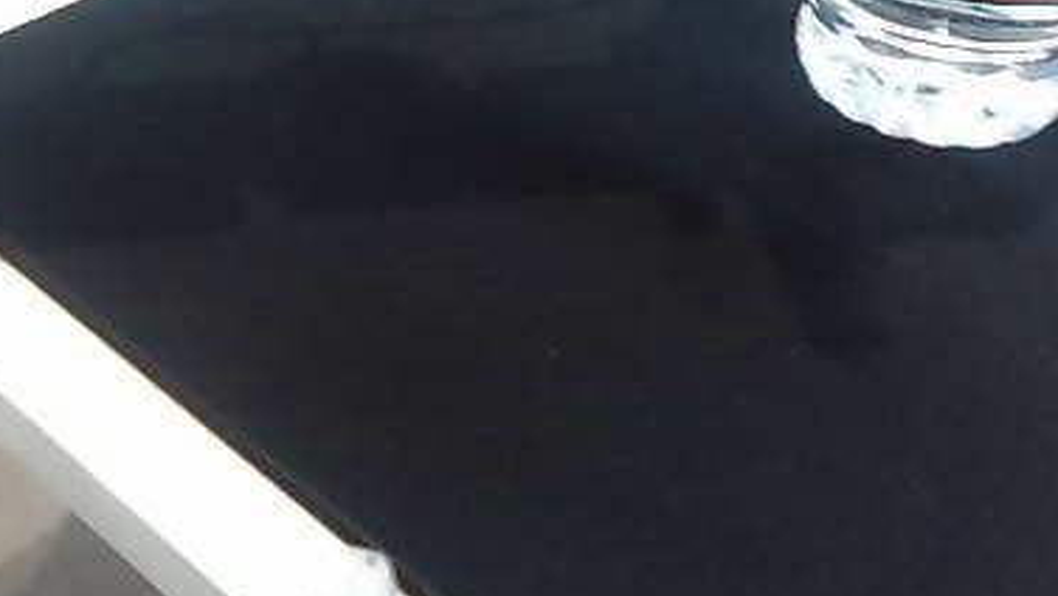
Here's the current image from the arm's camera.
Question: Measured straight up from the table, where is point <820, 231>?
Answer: It's 0.000 meters up.

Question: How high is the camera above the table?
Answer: It's 0.210 meters up.

